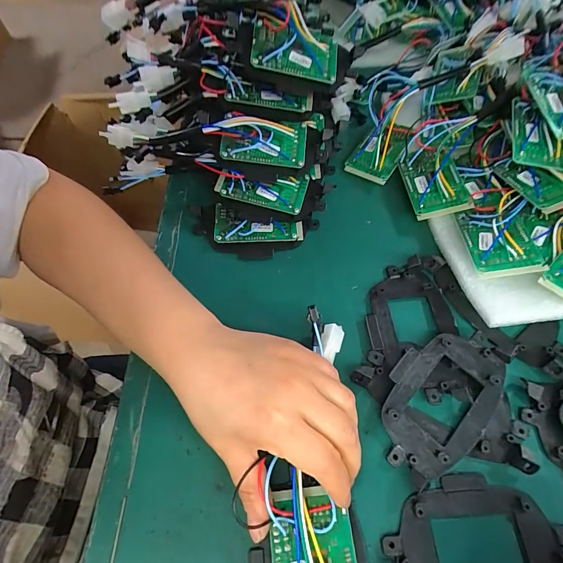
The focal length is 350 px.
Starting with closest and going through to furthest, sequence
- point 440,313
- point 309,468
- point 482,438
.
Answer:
point 309,468 → point 482,438 → point 440,313

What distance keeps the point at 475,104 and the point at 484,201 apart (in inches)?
4.46

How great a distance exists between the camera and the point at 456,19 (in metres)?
0.454

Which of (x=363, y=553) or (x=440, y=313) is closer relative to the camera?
(x=363, y=553)

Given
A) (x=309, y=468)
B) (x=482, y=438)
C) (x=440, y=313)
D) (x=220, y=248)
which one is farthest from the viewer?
(x=220, y=248)

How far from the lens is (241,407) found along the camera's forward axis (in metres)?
0.194

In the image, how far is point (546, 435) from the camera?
0.804 feet

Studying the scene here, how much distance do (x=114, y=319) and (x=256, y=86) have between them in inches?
9.57

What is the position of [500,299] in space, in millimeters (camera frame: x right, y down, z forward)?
(168, 14, 268)

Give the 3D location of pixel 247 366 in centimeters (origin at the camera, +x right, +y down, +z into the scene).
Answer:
(-2.1, 5.2, 21.2)

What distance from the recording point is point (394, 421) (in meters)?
0.245

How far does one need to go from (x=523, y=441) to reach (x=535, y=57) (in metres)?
0.356

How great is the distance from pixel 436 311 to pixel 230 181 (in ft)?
0.702

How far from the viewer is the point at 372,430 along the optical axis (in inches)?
9.68

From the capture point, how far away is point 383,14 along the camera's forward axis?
43.0cm

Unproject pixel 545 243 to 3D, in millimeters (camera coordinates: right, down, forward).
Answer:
(219, -31, 288)

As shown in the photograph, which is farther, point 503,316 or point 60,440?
point 60,440

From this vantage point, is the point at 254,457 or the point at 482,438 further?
the point at 482,438

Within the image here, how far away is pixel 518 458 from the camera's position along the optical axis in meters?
0.235

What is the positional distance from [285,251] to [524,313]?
7.67 inches

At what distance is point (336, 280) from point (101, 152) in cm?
101.0

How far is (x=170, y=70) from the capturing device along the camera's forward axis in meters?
0.347

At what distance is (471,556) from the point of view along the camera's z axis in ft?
0.700
